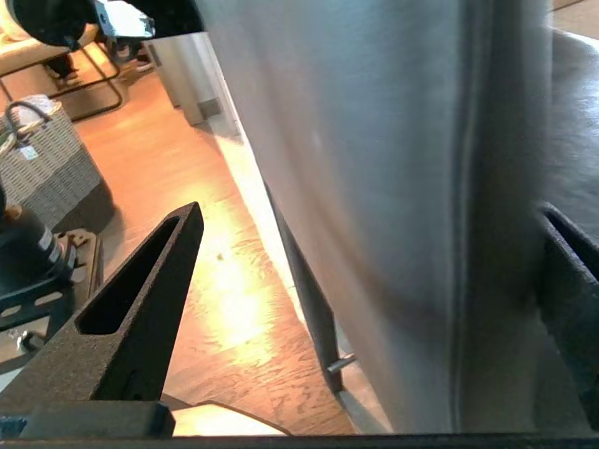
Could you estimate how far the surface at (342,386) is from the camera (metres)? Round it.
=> 0.77 m
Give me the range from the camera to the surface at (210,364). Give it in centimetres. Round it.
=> 89 cm
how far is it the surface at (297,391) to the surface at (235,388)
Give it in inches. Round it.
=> 5 in
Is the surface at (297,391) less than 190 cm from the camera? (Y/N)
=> Y
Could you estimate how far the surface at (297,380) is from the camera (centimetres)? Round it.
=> 81 cm
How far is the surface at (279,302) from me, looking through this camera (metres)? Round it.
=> 0.97 m
